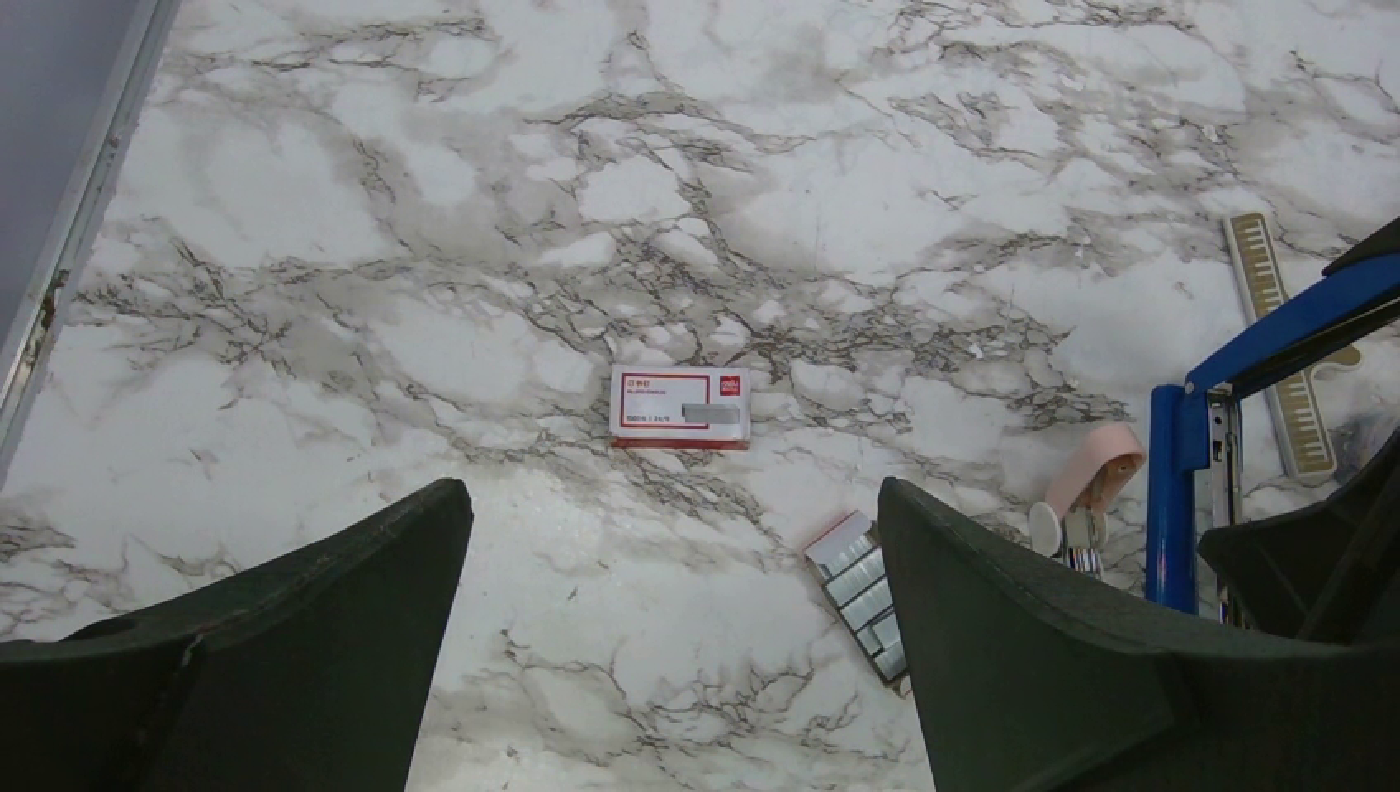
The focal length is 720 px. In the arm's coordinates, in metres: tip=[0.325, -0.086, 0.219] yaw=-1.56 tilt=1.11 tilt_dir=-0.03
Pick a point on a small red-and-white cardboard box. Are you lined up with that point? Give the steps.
Small red-and-white cardboard box: at (677, 408)
Spot straight below the gripper: (657, 544)
Offset right in the image ≈ 0.009 m
Offset up in the image ≈ 0.063 m
Image right, in the arm's axes = (cos(yaw), sin(yaw)) = (cos(-1.56), sin(-1.56)) = (0.011, -1.000)
Image up, in the arm's axes = (-sin(yaw), cos(yaw)) = (1.000, 0.011)
Move = offset right × image right + offset up × image up = 0.009 × (0.011, -1.000) + 0.063 × (1.000, 0.011) = (0.063, -0.008) m
Goal = tip + move = (0.325, -0.086) + (0.063, -0.008) = (0.388, -0.094) m
Distance to move = √(0.063² + (-0.008)²) = 0.064 m
Lined up (within 0.02 m)? 0.064 ≥ 0.02, so no
